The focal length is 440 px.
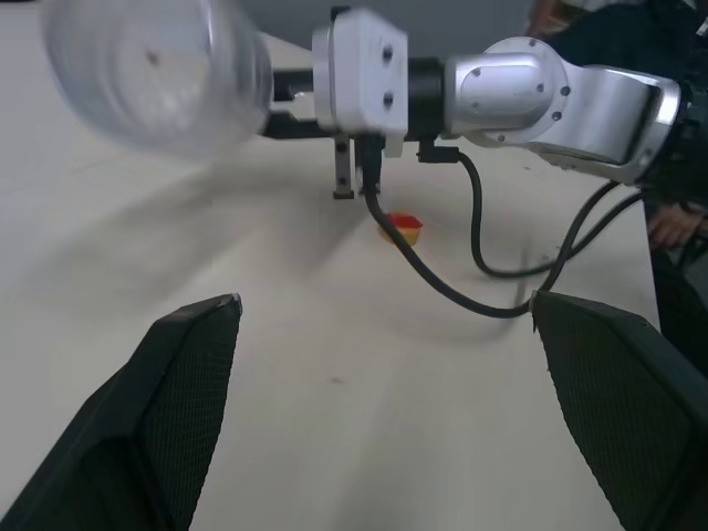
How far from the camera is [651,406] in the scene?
0.212 feet

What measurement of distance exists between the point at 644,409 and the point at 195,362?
0.073m

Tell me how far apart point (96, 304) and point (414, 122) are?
193 mm

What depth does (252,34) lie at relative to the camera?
204 millimetres

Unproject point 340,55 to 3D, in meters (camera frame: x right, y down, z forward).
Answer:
(-0.006, -0.096, 0.195)

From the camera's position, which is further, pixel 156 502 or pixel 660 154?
pixel 660 154

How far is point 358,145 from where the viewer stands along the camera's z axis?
0.229 meters

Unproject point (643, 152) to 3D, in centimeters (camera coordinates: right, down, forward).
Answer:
(16.0, -6.4, 23.7)

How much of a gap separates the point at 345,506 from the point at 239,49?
197 mm

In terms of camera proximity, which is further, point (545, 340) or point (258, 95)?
point (258, 95)

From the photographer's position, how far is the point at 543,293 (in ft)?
0.326

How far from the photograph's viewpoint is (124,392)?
62 mm

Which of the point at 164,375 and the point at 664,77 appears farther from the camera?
the point at 664,77

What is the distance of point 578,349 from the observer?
8.4 cm

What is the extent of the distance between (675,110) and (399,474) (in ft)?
0.760

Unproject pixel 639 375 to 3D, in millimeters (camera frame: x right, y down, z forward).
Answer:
(45, 17, 67)

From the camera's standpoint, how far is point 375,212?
240mm

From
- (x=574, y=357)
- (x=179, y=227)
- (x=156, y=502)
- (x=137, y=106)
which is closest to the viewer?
(x=156, y=502)

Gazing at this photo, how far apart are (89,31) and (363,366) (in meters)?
0.190

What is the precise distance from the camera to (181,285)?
236mm

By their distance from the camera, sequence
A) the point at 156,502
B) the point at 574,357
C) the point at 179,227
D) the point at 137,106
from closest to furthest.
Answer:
1. the point at 156,502
2. the point at 574,357
3. the point at 137,106
4. the point at 179,227

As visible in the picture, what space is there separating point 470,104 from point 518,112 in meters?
0.027

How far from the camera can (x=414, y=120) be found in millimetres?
245
